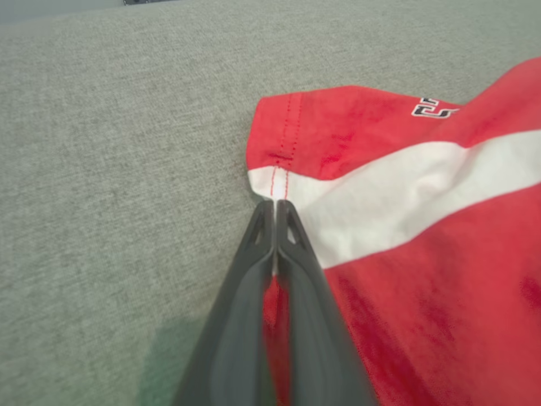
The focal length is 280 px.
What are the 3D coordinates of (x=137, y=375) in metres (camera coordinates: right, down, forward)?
(-0.036, 0.047, 0.074)

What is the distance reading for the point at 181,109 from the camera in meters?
0.120

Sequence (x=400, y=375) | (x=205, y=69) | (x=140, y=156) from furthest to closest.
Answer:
(x=205, y=69) > (x=140, y=156) > (x=400, y=375)

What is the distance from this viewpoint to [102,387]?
2.81 inches

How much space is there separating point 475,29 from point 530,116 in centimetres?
15.8

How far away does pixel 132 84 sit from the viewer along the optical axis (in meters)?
0.123

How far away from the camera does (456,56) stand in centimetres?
18.6

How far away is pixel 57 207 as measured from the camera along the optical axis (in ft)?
0.296

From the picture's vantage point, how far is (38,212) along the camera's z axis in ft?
0.290

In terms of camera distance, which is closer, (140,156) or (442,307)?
(442,307)

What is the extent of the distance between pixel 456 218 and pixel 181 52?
0.484 ft

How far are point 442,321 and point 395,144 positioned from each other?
0.069 m

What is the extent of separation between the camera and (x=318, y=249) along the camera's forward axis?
9.3 cm

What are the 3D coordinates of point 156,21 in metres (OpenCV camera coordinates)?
(-0.067, -0.107, 0.156)

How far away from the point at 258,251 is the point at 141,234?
0.041 meters

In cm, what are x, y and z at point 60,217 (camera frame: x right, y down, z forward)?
(-7.0, 0.5, 8.9)

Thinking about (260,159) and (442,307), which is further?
(260,159)

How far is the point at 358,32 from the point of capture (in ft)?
0.595

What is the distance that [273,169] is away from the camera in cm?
10.7

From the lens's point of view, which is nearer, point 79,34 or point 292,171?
point 292,171

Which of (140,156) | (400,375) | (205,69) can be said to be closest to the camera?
(400,375)

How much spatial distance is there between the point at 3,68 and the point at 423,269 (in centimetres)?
19.3
